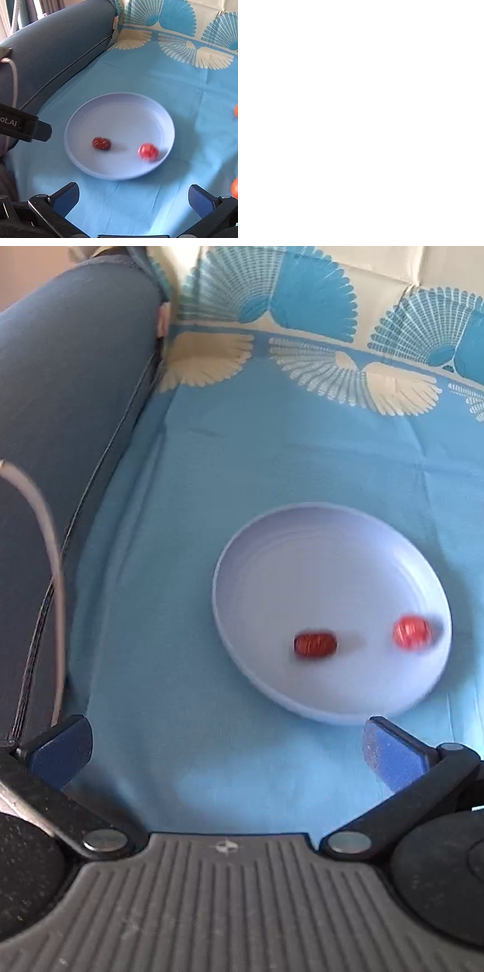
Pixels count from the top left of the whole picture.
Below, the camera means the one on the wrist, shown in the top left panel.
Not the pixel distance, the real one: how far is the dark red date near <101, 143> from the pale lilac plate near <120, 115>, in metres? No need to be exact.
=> 0.08
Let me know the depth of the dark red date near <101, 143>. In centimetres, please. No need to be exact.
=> 31
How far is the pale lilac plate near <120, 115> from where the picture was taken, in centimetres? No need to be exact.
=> 36
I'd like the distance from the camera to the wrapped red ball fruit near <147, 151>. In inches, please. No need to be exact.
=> 11
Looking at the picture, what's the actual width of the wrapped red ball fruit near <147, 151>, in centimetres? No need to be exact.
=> 3
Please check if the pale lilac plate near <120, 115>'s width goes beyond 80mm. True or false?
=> True
